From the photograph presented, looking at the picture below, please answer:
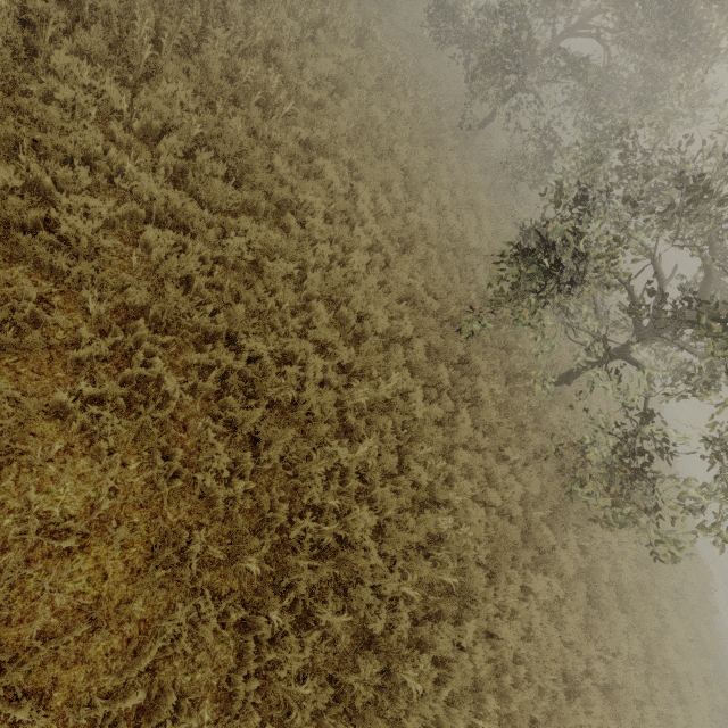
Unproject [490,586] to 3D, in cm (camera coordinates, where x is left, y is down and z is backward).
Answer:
(-245, 429, -703)

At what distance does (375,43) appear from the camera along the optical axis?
43.7ft

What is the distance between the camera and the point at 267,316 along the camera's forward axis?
20.2ft

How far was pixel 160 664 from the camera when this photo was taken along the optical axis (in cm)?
376

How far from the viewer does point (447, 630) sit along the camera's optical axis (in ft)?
18.6

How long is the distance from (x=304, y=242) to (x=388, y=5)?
1905 centimetres

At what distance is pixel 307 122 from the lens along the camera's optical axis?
8984mm

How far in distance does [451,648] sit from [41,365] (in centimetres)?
667

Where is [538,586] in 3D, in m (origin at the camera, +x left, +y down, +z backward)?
(-3.62, 4.62, -7.55)

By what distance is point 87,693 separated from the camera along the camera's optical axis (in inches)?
132

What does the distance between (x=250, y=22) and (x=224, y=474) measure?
1068cm

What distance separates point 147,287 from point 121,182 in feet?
5.60

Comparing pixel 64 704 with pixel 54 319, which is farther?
pixel 54 319

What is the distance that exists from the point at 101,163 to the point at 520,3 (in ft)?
53.6

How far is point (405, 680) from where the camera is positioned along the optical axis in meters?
4.98

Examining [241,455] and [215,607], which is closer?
[215,607]

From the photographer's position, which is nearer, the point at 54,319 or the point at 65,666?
the point at 65,666

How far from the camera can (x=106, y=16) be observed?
20.3 ft

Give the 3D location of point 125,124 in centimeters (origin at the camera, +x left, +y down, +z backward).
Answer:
(384, -386, -586)

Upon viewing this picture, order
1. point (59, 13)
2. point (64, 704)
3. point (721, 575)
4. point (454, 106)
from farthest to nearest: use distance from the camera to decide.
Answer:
point (721, 575)
point (454, 106)
point (59, 13)
point (64, 704)

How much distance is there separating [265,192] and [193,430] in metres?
4.70

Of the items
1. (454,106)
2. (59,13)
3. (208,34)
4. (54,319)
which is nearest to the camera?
(54,319)

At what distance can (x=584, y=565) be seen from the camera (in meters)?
9.15
